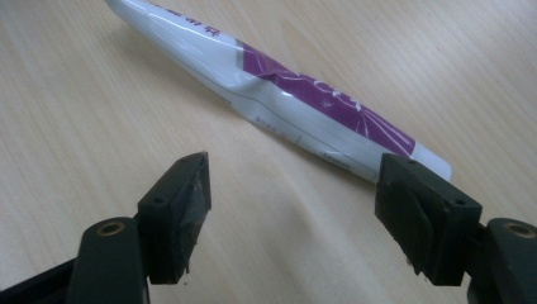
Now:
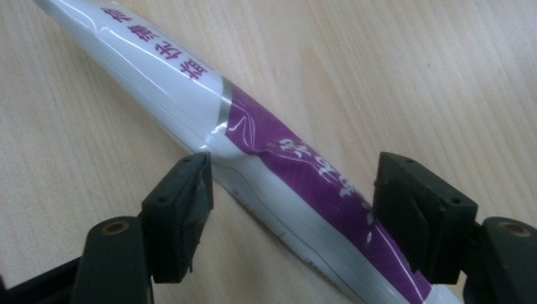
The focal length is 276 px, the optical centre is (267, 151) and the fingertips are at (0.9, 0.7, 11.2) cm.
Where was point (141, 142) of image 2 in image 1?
[180, 99]
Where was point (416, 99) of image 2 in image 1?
[373, 42]
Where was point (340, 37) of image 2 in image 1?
[305, 9]
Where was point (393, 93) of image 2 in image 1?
[355, 40]
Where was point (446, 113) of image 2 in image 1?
[398, 48]
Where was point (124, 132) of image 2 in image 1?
[167, 94]
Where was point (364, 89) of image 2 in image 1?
[332, 40]
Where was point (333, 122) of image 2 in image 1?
[316, 66]
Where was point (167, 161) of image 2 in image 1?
[202, 109]
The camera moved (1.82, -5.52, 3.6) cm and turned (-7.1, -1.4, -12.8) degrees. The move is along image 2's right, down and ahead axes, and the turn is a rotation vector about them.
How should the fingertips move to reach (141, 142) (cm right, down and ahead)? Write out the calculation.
Match in image 1: (180, 99)
Lens distortion: small
Corrected for the turn = (180, 99) rotated by (7.1, 1.4, 12.8) degrees = (202, 45)
Parallax in y = 45 - 142 = -97 px
Pixels from centre = 45 - 151 = -106 px
Depth = (focal length · move down - pixels from centre · move ahead) / parallax = (276 · (-5.52) - (-106) · 3.6) / (-97) = (-1523.52 - (-381.6)) / (-97) = -1141.92 / (-97) = 11.8 cm
Right of the camera = (x - centre x) · depth / focal length = (141 - 267) · 11.8 / 276 = -5.4 cm
Down from the camera = (y - centre y) · depth / focal length = (142 - 151) · 11.8 / 276 = -0.4 cm
Offset = (right, down, depth) - fingertips = (-5.4, -0.4, 11.8) - (0.9, 0.7, 11.2) = (-6.3, -1.1, 0.6) cm
Between the fingers? no
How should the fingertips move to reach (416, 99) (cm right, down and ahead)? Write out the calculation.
Match in image 1: (373, 42)
Lens distortion: small
Corrected for the turn = (373, 42) rotated by (7.1, 1.4, 12.8) degrees = (414, 29)
Parallax in y = 29 - 99 = -70 px
Pixels from centre = 29 - 151 = -122 px
Depth = (focal length · move down - pixels from centre · move ahead) / parallax = (276 · (-5.52) - (-122) · 3.6) / (-70) = (-1523.52 - (-439.2)) / (-70) = -1084.32 / (-70) = 15.5 cm
Right of the camera = (x - centre x) · depth / focal length = (416 - 267) · 15.5 / 276 = 8.4 cm
Down from the camera = (y - centre y) · depth / focal length = (99 - 151) · 15.5 / 276 = -2.9 cm
Offset = (right, down, depth) - fingertips = (8.4, -2.9, 15.5) - (0.9, 0.7, 11.2) = (7.5, -3.6, 4.3) cm
Between the fingers? no
